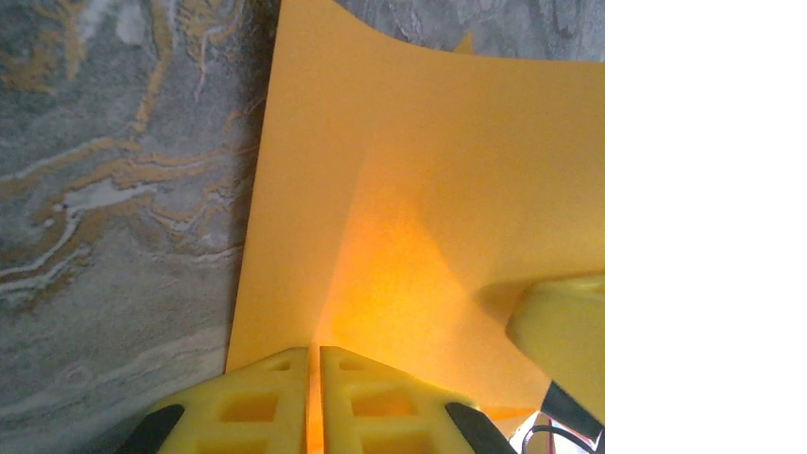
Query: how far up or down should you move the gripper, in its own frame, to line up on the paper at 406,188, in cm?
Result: The up/down move of the end effector in its own frame that lines it up with the paper at 406,188 is 4.2cm up.
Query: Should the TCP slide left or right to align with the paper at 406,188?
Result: In this image, the paper at 406,188 sits on the gripper's right.
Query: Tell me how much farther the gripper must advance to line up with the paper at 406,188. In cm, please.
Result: To be level with the paper at 406,188, the gripper must still advance 1.6cm.
